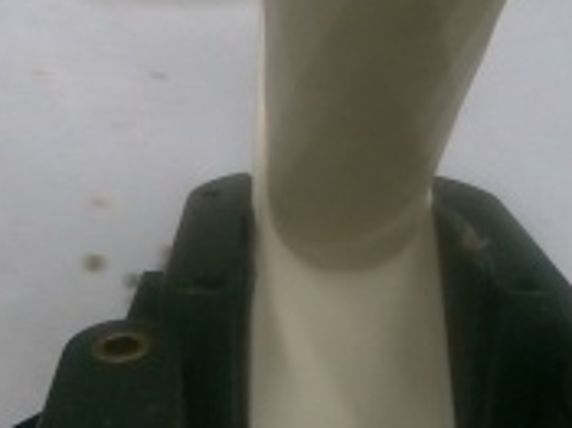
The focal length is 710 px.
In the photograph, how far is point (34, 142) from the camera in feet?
0.800

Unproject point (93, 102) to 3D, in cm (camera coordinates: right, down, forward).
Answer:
(-7.0, -4.1, 25.9)

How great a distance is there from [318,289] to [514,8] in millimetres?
307

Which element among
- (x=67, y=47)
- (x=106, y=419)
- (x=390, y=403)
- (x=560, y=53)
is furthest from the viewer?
(x=560, y=53)

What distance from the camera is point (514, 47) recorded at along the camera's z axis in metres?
0.339

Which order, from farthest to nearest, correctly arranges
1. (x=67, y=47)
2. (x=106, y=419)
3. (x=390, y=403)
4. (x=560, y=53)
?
(x=560, y=53)
(x=67, y=47)
(x=390, y=403)
(x=106, y=419)

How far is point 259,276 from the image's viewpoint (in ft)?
0.310

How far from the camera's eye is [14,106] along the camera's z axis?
250 millimetres

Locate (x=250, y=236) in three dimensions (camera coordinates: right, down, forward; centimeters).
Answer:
(-0.5, 0.3, 9.6)

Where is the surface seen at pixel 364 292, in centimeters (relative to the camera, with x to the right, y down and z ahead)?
(1.0, 1.0, 9.3)

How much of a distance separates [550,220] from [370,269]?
211 millimetres

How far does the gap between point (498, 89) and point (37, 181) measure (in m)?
0.201

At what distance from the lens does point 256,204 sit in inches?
4.13

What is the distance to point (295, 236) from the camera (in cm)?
9.6

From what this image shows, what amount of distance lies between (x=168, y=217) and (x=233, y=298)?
6.50 inches

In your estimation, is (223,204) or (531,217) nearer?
(223,204)

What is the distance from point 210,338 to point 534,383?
0.036 m

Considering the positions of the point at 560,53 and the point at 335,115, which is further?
the point at 560,53

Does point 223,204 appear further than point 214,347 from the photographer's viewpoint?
Yes

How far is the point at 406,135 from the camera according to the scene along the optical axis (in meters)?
0.080

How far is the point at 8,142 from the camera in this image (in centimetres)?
24.1

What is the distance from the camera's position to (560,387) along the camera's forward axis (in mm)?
76
